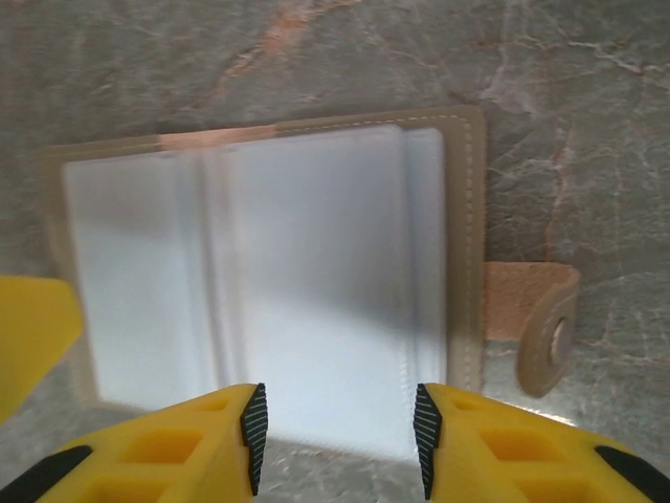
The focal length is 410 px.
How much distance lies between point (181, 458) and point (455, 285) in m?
0.08

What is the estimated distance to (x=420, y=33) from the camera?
0.351ft

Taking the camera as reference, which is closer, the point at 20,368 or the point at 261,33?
the point at 20,368

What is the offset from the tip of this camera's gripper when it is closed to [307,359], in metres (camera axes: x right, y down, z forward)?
(-0.010, -0.001, 0.031)

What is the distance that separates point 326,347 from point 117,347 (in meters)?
0.10

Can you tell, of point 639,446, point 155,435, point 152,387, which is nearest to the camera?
point 155,435

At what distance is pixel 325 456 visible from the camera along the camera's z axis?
0.458 ft

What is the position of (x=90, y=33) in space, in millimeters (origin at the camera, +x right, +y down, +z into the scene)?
(-88, -76, 143)

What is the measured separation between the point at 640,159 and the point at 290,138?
9.1cm

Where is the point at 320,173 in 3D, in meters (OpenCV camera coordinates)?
(-0.005, -0.022, 0.121)

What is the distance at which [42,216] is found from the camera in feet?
0.55

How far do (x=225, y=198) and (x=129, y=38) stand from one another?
6.5 cm

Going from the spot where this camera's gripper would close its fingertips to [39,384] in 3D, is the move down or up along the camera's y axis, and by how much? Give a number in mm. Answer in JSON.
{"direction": "down", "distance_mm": 27}

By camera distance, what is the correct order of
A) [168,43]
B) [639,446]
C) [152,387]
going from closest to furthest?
[639,446]
[168,43]
[152,387]

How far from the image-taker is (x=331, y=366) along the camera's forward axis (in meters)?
0.12

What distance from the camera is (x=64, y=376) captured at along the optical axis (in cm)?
17.9

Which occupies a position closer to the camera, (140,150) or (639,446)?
(639,446)

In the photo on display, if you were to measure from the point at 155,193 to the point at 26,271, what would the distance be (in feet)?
0.27

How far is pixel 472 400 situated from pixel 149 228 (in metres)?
0.12

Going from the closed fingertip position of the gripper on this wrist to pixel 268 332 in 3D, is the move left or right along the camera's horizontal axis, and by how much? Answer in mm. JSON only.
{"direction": "left", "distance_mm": 22}

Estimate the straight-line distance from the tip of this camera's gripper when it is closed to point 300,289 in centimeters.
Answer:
3.9

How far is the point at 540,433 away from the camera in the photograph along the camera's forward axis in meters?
0.07

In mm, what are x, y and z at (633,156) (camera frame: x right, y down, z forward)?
(70, -22, 96)

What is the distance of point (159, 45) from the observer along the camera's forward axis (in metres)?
0.13

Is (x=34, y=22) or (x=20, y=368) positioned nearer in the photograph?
(x=20, y=368)

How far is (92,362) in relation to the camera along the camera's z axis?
171 millimetres

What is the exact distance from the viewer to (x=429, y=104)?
0.358 ft
